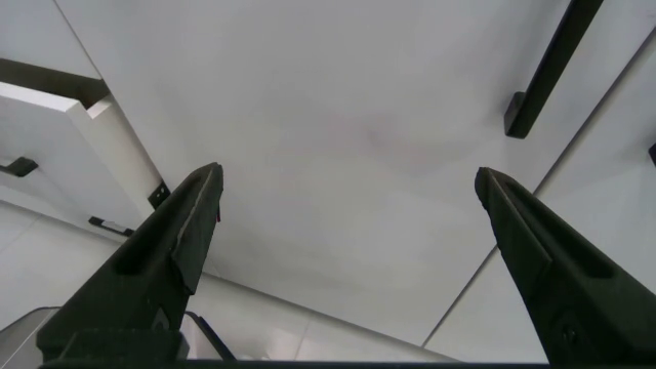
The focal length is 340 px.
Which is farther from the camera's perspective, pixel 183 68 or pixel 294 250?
pixel 294 250

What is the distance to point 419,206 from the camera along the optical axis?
32.0 cm

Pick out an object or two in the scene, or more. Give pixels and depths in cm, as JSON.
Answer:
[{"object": "white cabinet door", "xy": [338, 133], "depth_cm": 28.7}]

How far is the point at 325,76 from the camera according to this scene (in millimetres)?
249

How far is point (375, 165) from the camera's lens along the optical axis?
0.985ft

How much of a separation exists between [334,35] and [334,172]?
0.443 ft

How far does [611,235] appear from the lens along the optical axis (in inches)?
10.63

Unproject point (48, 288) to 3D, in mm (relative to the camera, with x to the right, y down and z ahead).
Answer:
(-658, 247, 790)

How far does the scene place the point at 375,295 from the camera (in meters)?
0.487

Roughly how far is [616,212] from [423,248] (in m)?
0.167

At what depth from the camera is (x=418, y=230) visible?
1.135ft

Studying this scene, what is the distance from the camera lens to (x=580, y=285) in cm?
7.2

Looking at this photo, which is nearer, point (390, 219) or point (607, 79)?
point (607, 79)

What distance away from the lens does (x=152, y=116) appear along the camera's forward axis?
36.5 cm

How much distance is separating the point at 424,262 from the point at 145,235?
1.142 ft

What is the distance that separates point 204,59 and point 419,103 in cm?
17.8

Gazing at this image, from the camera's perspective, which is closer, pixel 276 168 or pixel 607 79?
pixel 607 79

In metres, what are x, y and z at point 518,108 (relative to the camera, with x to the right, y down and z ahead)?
(0.115, -0.046, 0.200)
